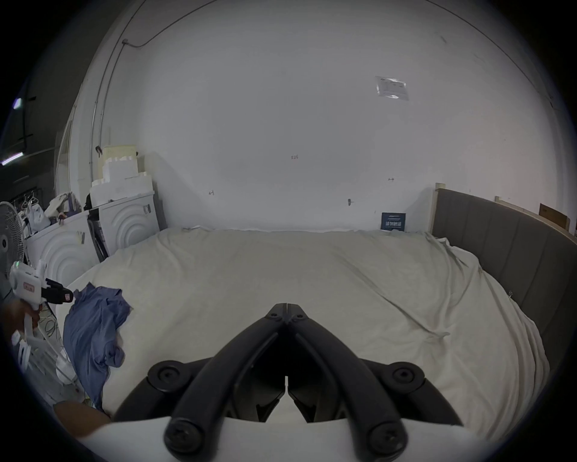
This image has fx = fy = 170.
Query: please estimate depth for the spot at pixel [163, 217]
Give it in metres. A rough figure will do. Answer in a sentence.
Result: The distance between the lens and the spot at pixel [163, 217] is 1.35 m.
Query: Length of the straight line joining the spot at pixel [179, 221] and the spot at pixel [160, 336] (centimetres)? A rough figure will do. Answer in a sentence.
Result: The estimated distance from the spot at pixel [160, 336] to the spot at pixel [179, 221] is 127 cm.
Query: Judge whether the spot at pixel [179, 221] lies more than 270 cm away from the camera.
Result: no
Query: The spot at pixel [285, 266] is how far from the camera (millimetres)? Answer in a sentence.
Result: The spot at pixel [285, 266] lies at roughly 628 mm from the camera.
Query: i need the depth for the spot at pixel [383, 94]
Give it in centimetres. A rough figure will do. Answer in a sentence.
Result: Measured from the camera, the spot at pixel [383, 94] is 74 cm away.
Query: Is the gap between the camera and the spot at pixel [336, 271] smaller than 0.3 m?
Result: no
